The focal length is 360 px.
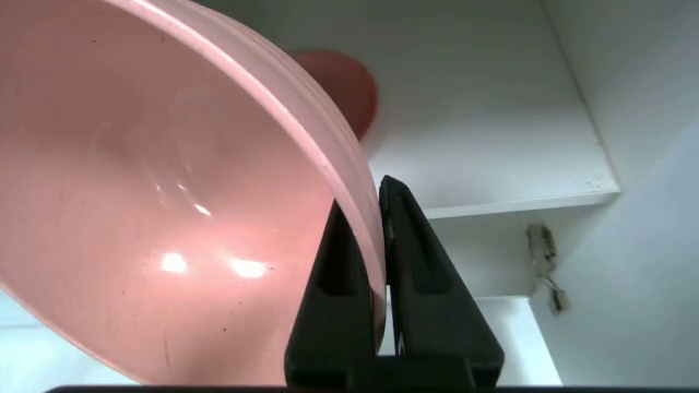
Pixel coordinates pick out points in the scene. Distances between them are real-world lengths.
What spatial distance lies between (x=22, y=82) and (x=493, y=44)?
1.123ft

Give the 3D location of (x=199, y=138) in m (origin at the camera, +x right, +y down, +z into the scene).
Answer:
(-0.058, -0.024, 0.140)

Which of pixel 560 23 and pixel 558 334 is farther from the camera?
pixel 558 334

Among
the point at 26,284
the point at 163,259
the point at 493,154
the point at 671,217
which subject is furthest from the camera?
the point at 493,154

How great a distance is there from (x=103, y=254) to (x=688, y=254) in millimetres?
289

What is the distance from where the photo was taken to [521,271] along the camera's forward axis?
499 mm

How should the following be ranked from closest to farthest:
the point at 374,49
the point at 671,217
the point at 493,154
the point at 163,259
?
the point at 163,259
the point at 671,217
the point at 493,154
the point at 374,49

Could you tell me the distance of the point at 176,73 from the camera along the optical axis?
0.394 ft

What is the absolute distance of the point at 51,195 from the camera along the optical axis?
128mm

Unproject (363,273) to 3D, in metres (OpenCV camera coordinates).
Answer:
(0.004, 0.017, 0.081)

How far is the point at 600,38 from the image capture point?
0.806 feet

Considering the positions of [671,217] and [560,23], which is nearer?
[671,217]

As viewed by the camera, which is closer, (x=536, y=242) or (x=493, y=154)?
(x=493, y=154)

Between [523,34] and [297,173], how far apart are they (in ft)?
0.988

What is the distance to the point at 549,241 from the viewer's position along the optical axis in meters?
0.387

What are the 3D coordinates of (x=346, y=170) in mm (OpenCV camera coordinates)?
(0, -6, 74)

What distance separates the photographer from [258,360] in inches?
5.51

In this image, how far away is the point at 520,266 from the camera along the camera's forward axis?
1.641ft

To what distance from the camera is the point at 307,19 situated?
0.416m

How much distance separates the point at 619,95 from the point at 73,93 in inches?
11.59

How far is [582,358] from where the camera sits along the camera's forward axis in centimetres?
36.2

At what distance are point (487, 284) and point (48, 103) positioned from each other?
0.514 m

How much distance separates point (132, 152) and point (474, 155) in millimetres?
236
